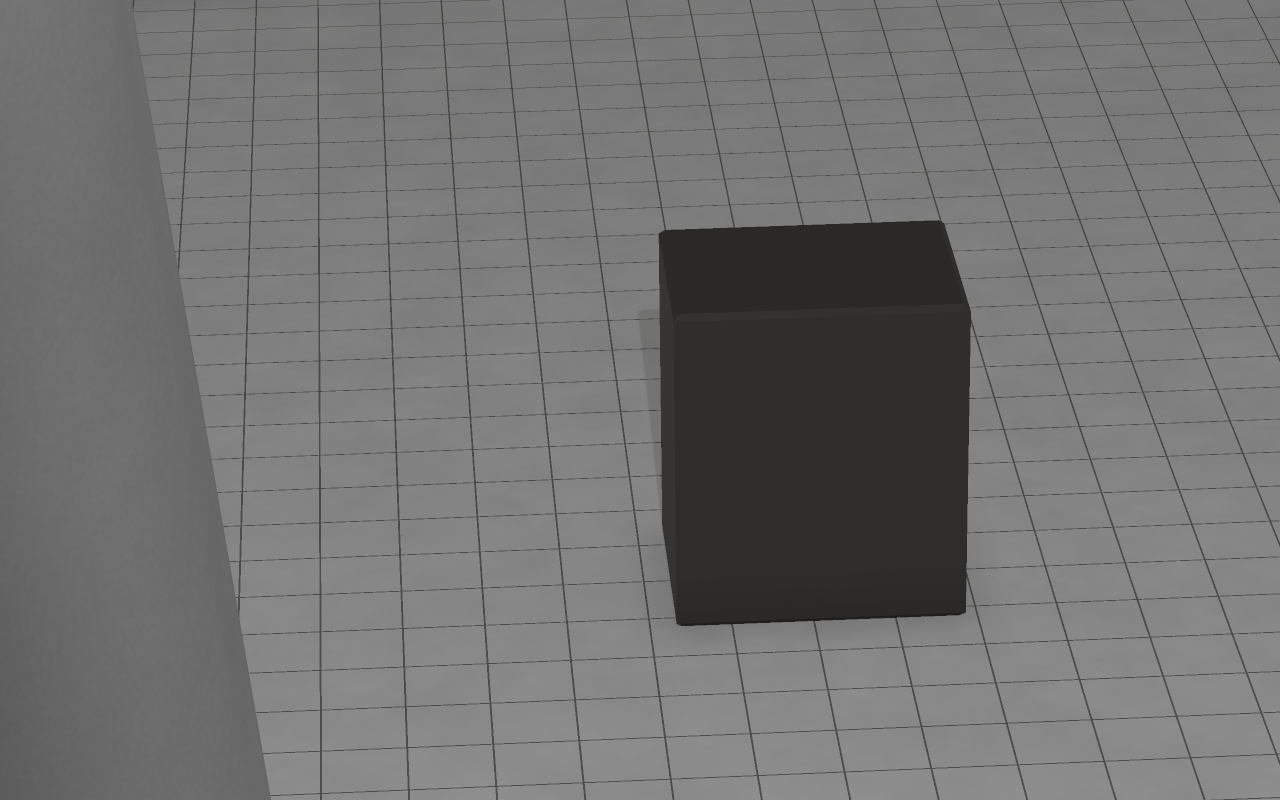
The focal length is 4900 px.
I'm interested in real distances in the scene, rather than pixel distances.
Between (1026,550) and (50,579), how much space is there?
278.0cm

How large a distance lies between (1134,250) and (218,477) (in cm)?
78.5

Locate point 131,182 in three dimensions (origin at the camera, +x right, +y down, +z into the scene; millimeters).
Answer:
(-60, -26, 579)

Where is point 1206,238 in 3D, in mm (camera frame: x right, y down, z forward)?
(443, -126, 3831)

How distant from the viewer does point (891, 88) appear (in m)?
4.132

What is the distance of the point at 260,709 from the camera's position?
3150 millimetres

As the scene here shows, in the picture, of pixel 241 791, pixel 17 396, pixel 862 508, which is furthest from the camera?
pixel 862 508

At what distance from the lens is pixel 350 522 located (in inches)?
133.64

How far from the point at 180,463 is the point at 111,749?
0.118 feet

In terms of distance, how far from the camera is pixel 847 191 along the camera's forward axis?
3.927 metres

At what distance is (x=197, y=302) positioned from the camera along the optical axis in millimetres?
3743

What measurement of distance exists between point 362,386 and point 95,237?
3029 millimetres

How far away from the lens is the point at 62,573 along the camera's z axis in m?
0.584

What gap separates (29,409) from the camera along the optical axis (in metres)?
0.573

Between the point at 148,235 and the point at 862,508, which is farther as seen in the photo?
the point at 862,508

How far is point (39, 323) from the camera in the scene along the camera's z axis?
570 millimetres

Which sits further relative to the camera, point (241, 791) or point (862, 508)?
point (862, 508)

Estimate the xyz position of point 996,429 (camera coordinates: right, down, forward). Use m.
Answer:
(0.256, 0.021, 3.518)

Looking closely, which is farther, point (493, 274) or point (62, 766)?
point (493, 274)

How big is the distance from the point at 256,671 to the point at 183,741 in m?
2.600

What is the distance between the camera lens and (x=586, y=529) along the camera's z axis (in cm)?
338.0

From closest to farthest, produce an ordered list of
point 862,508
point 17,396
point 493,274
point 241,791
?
point 17,396, point 241,791, point 862,508, point 493,274

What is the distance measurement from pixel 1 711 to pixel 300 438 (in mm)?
2937
